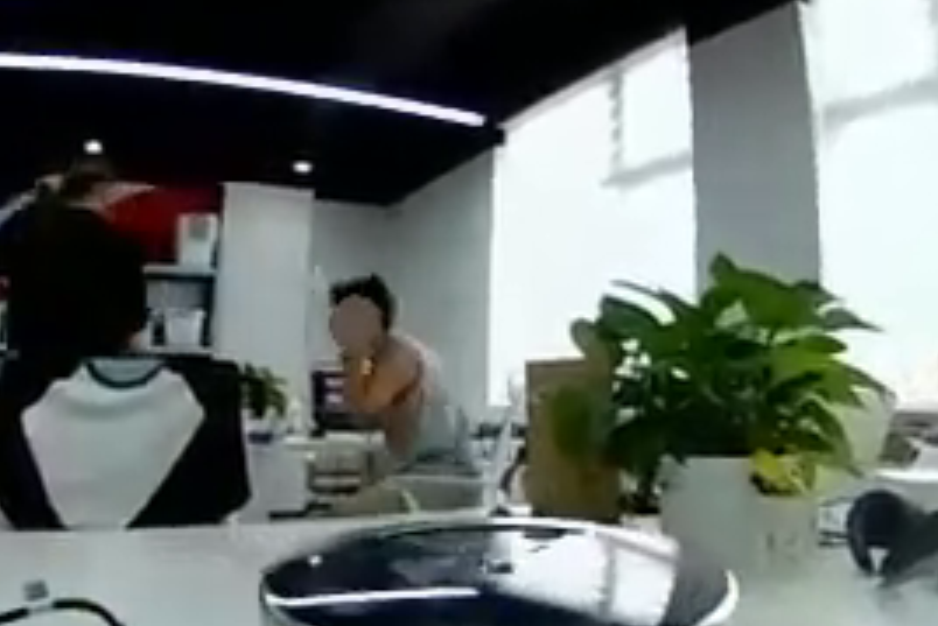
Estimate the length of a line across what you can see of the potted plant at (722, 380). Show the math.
Real span ≈ 29.3 cm
Edge pixels: (661, 503), (774, 278)
Apparent span = sqrt((774 - 661)^2 + (503 - 278)^2) = 252 px
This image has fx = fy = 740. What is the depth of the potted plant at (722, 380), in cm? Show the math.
Distance = focal length * real span / apparent span = 740 * 29.3 / 252 = 86.0 cm
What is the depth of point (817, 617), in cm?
60.8
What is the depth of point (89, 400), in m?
1.05
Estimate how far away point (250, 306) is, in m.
4.79
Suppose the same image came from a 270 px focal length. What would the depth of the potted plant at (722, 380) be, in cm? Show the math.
Distance = focal length * real span / apparent span = 270 * 29.3 / 252 = 31.4 cm
